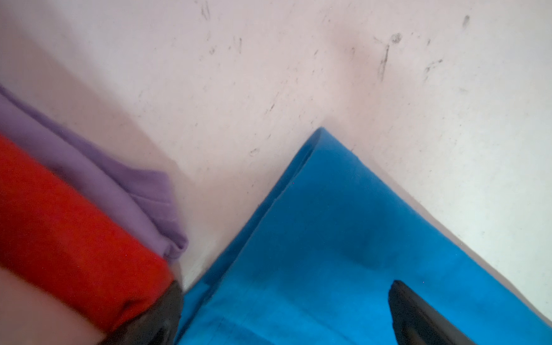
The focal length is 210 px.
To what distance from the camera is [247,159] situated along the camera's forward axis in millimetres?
99

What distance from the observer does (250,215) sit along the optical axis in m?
0.10

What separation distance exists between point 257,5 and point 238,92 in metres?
0.04

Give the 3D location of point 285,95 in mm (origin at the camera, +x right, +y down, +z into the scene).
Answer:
(5, -33, 99)

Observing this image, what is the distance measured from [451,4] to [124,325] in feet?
0.64

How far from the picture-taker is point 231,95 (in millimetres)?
96

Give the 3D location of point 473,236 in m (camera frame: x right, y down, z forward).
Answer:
(0.116, 0.035, 0.118)

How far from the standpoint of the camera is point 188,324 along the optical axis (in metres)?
0.10

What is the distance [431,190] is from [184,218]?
128 millimetres

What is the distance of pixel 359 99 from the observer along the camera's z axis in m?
0.10

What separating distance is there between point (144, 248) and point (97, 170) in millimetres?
35

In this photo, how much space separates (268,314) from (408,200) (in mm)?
91

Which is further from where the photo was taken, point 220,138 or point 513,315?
point 513,315

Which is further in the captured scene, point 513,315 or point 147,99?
point 513,315

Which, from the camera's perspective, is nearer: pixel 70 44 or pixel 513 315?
pixel 70 44

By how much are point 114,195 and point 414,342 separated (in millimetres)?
130

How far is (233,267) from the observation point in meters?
0.10

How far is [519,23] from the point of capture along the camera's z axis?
11.3cm

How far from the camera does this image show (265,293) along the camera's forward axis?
10.3 centimetres

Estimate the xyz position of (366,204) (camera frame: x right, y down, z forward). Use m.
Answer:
(0.046, 0.015, 0.105)

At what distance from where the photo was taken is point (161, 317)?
0.08 m
